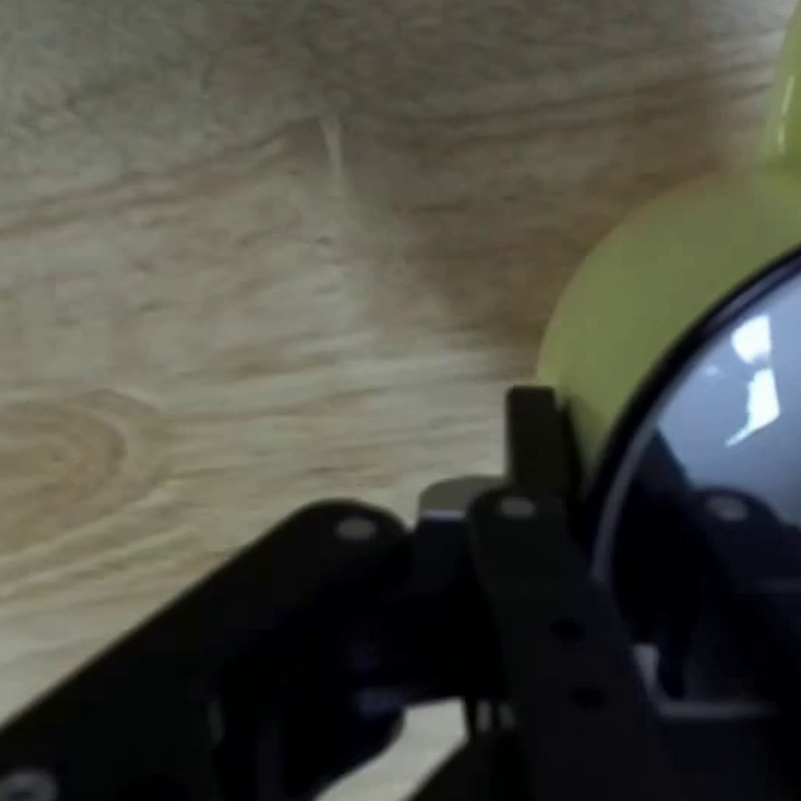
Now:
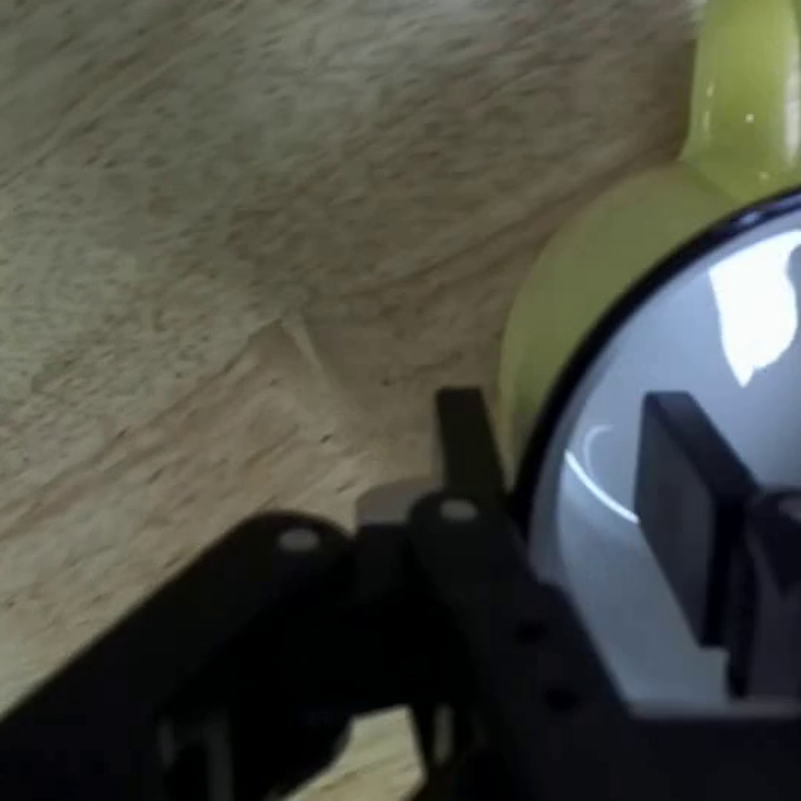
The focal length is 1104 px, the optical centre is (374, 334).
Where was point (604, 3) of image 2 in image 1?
out of view
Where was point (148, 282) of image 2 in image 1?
[210, 38]
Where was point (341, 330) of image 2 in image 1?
[370, 145]
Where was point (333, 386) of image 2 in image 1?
[345, 194]
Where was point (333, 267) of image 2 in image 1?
[384, 85]
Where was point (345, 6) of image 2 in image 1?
out of view
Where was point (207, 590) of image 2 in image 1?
on the gripper
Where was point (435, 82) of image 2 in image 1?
out of view
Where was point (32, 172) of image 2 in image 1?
out of view
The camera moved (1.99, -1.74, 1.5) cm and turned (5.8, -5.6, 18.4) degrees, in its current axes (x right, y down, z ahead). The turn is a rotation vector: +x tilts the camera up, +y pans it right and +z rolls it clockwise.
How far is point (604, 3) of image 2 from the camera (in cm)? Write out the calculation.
Same point in image 1: out of view, so can't triangulate
Estimated depth ≈ 20.7 cm
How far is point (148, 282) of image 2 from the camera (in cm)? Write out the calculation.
Same point in image 1: (210, 38)
Lens distortion: small
Corrected for the turn = (210, 38) rotated by (-5.8, 5.6, -18.4) degrees = (255, 204)
Parallax in x = 255 - 148 = 107 px
Pixels from centre = 255 - 374 = -119 px
Depth = (focal length * move right - pixels from centre * move ahead) / parallax = (1104 * 1.99 - (-119) * 1.5) / 107 = (2196.96 - (-178.5)) / 107 = 2375.46 / 107 = 22.2 cm
